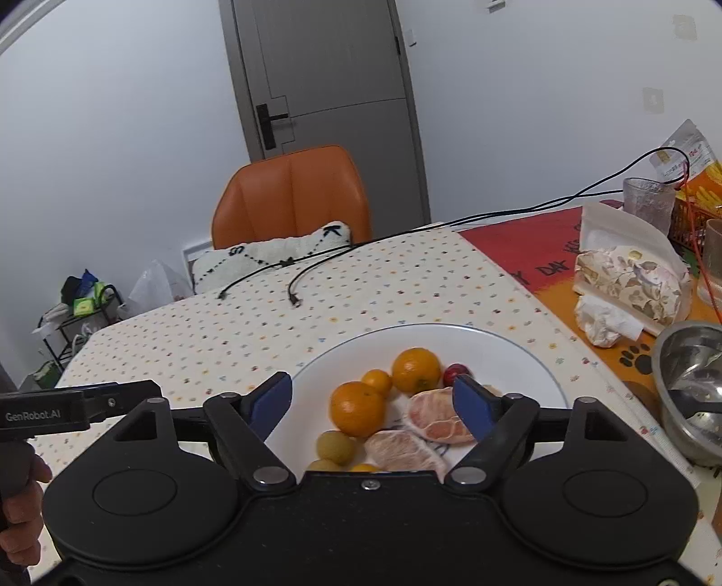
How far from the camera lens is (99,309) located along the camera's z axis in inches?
53.74

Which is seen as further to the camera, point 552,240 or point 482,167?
point 482,167

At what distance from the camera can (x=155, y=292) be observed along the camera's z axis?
1403mm

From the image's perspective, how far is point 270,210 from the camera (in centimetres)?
91.9

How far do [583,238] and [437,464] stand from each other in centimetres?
28.9

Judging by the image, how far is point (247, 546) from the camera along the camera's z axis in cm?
3.8

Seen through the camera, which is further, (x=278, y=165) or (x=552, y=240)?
(x=278, y=165)

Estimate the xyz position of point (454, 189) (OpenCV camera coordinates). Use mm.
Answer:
(385, -504, 1480)

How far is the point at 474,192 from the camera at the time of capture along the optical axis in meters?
1.324

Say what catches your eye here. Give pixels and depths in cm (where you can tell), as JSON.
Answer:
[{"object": "steel bowl", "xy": [690, 383]}, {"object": "oranges", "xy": [358, 407], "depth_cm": 22.2}, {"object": "plate", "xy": [510, 357], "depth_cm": 24.2}, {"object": "wrapped packet", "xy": [628, 280], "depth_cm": 27.2}]

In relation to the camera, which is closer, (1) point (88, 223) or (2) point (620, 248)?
(2) point (620, 248)

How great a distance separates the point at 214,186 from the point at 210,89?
0.507 meters

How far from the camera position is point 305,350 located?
1.145ft

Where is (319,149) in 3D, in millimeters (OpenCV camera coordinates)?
(-146, -418, 878)

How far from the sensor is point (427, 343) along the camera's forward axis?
28.1 cm

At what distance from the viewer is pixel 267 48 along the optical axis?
1244 mm

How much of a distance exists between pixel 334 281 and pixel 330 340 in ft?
0.448

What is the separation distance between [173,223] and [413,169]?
51.86 inches
